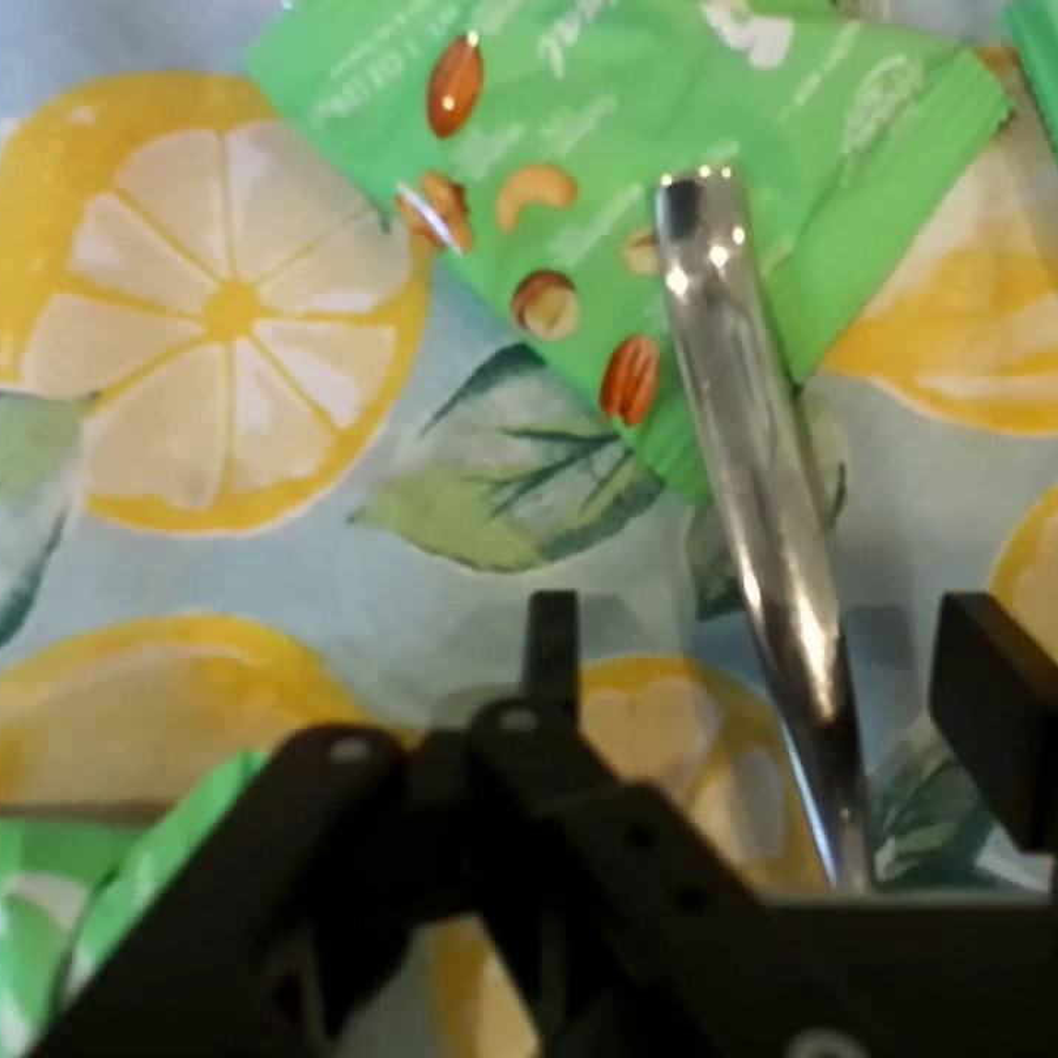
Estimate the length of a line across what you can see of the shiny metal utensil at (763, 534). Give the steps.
Actual size ~ 1.6 cm
Edges: (727, 544), (823, 520)
Apparent size = sqrt((823 - 727)**2 + (544 - 520)**2) = 99 px
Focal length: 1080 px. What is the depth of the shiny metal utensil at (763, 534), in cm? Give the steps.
Distance = focal length * actual size / apparent size = 1080 * 1.6 / 99 = 17.5 cm
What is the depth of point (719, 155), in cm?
17.2
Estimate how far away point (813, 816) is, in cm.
16.5
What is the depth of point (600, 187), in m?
0.17
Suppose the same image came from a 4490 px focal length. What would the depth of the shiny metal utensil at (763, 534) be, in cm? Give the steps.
Distance = focal length * actual size / apparent size = 4490 * 1.6 / 99 = 72.6 cm
